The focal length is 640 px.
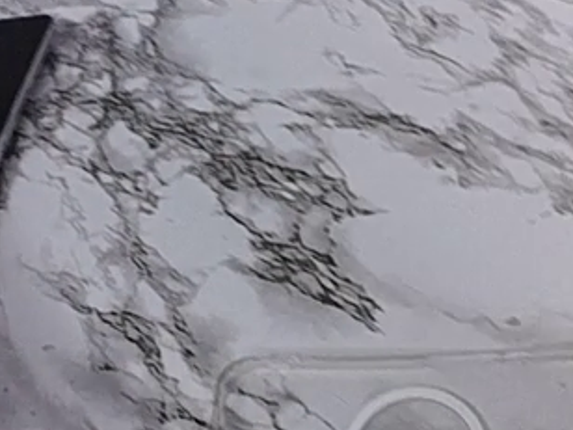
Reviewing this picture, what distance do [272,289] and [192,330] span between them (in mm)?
38

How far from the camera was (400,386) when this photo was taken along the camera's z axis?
0.24m

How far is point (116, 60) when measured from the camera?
37.3 centimetres

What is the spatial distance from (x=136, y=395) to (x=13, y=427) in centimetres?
5.8

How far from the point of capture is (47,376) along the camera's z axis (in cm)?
26.0

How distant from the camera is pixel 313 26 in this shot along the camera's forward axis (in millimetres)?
365

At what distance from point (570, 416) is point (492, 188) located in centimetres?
11.0

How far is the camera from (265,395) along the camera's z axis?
24.4 cm

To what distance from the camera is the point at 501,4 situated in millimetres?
359

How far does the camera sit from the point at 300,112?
32.7 cm

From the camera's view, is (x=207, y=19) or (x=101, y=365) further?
(x=207, y=19)

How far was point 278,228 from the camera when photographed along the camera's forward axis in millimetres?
288

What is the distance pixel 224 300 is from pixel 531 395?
0.432ft

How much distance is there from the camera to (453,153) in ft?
0.98

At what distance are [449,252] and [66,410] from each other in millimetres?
175

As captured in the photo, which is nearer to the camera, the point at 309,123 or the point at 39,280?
the point at 39,280

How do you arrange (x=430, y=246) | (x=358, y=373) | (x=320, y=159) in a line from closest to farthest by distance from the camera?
(x=358, y=373)
(x=430, y=246)
(x=320, y=159)

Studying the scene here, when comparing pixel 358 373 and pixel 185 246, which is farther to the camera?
pixel 185 246

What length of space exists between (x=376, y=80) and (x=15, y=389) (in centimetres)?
23.5

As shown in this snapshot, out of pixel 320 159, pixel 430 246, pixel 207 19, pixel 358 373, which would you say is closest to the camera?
pixel 358 373

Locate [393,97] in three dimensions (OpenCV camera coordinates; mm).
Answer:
(55, -60, 325)

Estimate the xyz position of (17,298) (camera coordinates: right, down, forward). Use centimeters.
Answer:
(-12.7, 4.0, 28.4)

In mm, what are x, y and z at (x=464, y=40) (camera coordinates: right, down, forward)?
(100, -98, 344)
